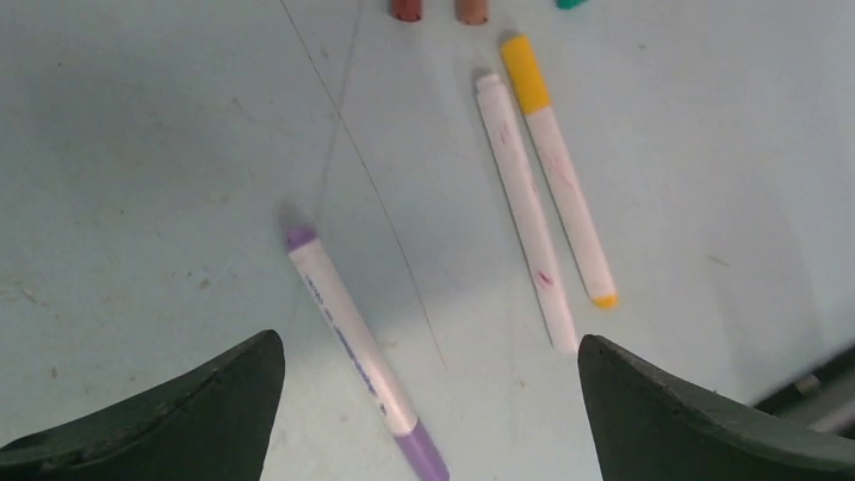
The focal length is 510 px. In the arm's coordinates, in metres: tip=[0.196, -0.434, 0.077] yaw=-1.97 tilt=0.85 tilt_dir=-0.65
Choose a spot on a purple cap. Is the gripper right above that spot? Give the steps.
Purple cap: at (422, 458)
Where the gripper would land: (386, 321)
Offset right in the image ≈ 0.014 m
Offset up in the image ≈ -0.058 m
Image right, in the arm's axes = (cos(yaw), sin(yaw)) = (cos(-1.97), sin(-1.97)) = (-0.389, -0.921)
Image up, in the arm's axes = (-sin(yaw), cos(yaw)) = (0.921, -0.389)
Move = offset right × image right + offset up × image up = 0.014 × (-0.389, -0.921) + (-0.058) × (0.921, -0.389) = (-0.059, 0.010) m
New position = tip + move = (0.196, -0.434) + (-0.059, 0.010) = (0.137, -0.424) m
Distance to move = √((-0.059)² + 0.010²) = 0.060 m
Lined up (within 0.02 m)? 0.060 ≥ 0.02, so no
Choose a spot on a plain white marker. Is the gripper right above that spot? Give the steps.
Plain white marker: at (525, 215)
Where the gripper would land: (386, 321)
Offset right in the image ≈ 0.057 m
Offset up in the image ≈ 0.044 m
Image right, in the arm's axes = (cos(yaw), sin(yaw)) = (cos(-1.97), sin(-1.97)) = (-0.389, -0.921)
Image up, in the arm's axes = (-sin(yaw), cos(yaw)) = (0.921, -0.389)
Move = offset right × image right + offset up × image up = 0.057 × (-0.389, -0.921) + 0.044 × (0.921, -0.389) = (0.018, -0.070) m
New position = tip + move = (0.196, -0.434) + (0.018, -0.070) = (0.214, -0.504) m
Distance to move = √(0.018² + (-0.070)²) = 0.072 m
Lined up (within 0.02 m)? 0.072 ≥ 0.02, so no
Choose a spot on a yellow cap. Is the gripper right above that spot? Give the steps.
Yellow cap: at (526, 75)
Where the gripper would land: (386, 321)
Offset right in the image ≈ 0.057 m
Offset up in the image ≈ 0.100 m
Image right, in the arm's axes = (cos(yaw), sin(yaw)) = (cos(-1.97), sin(-1.97)) = (-0.389, -0.921)
Image up, in the arm's axes = (-sin(yaw), cos(yaw)) = (0.921, -0.389)
Move = offset right × image right + offset up × image up = 0.057 × (-0.389, -0.921) + 0.100 × (0.921, -0.389) = (0.070, -0.091) m
New position = tip + move = (0.196, -0.434) + (0.070, -0.091) = (0.266, -0.525) m
Distance to move = √(0.070² + (-0.091)²) = 0.115 m
Lined up (within 0.02 m)? 0.115 ≥ 0.02, so no
